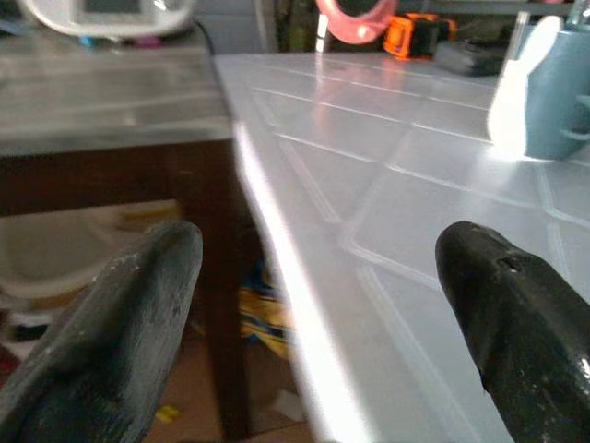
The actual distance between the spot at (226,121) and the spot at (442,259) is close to 30.4 cm.
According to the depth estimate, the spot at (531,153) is 29.7 cm from the camera.
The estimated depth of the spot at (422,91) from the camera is 47.1 cm.
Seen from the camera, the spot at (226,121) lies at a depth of 36.1 cm.
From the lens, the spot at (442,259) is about 9.8 cm away.
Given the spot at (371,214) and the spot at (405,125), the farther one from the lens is the spot at (405,125).
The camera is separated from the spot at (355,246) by 20.1 cm.
